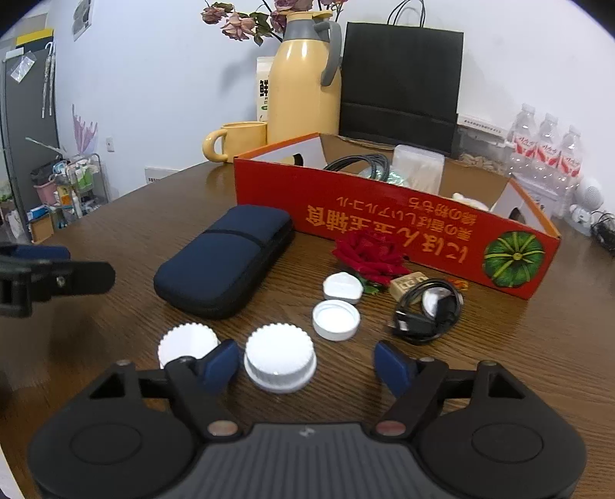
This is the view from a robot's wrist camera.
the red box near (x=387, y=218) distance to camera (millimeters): 237
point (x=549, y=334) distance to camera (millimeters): 180
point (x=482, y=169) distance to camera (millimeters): 351
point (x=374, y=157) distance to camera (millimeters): 306
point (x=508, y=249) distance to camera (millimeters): 199
